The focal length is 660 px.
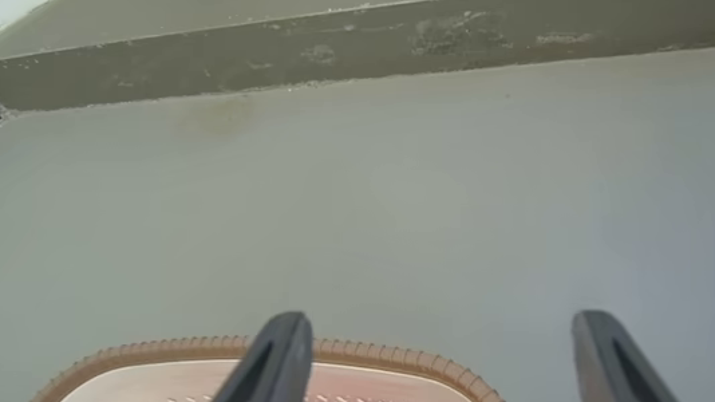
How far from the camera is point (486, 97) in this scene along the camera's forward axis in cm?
55.8

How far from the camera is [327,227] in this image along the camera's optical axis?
0.54m

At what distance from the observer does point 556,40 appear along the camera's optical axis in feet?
1.77

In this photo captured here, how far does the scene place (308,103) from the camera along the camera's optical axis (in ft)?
2.10

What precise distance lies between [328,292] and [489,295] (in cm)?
12.5

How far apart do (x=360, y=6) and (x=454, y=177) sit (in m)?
0.17

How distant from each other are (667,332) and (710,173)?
12.6 centimetres

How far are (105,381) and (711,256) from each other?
372 mm

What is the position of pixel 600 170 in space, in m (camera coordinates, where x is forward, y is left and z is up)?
(0.472, -0.179, 0.022)

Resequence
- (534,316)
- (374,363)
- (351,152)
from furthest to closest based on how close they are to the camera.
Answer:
(351,152) > (534,316) > (374,363)

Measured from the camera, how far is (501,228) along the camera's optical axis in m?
0.47

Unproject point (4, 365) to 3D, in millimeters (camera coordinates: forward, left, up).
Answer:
(587, 308, -145)

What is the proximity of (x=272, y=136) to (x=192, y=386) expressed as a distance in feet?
1.02

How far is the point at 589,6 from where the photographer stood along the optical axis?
20.01 inches

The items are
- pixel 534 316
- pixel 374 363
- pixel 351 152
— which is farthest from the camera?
pixel 351 152

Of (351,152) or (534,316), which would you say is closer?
(534,316)

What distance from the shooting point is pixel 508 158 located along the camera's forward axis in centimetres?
51.0

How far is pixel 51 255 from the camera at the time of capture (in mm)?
648

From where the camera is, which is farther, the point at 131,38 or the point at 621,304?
the point at 131,38

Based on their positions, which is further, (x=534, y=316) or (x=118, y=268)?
(x=118, y=268)

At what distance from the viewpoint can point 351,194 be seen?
1.804 ft

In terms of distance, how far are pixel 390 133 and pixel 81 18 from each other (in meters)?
0.38

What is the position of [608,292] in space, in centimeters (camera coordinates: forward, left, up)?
(41.2, -16.5, -6.0)
